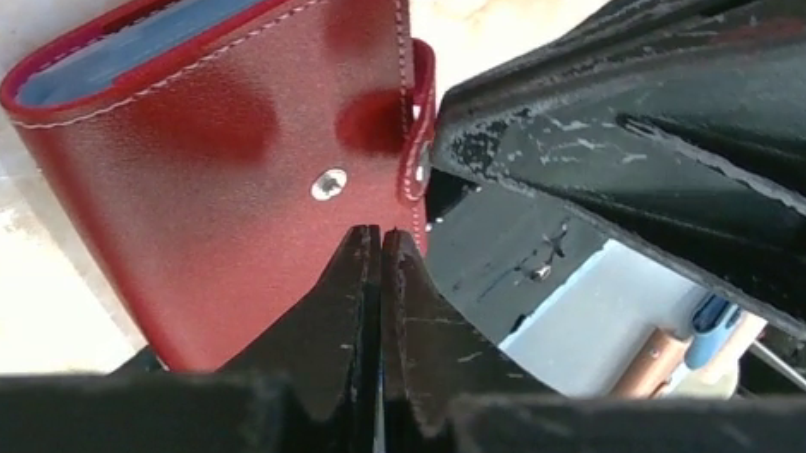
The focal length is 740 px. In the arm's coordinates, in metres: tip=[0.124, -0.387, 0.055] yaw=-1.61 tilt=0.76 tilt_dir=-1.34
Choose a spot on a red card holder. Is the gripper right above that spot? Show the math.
Red card holder: at (246, 148)
Going straight down, the gripper lands at: (315, 198)
Gap right in the image ≈ -0.014 m
Gap up in the image ≈ 0.020 m
Image right, in the arm's axes = (cos(yaw), sin(yaw)) = (cos(-1.61), sin(-1.61)) = (-0.039, -0.999)
Image up, in the arm's axes = (-sin(yaw), cos(yaw)) = (0.999, -0.039)
Move = gap right × image right + gap up × image up = -0.014 × (-0.039, -0.999) + 0.020 × (0.999, -0.039) = (0.021, 0.013) m
New position = tip + move = (0.124, -0.387) + (0.021, 0.013) = (0.145, -0.374) m
Distance to move = √(0.021² + 0.013²) = 0.025 m
Lined up (within 0.02 m)? 0.025 ≥ 0.02, so no
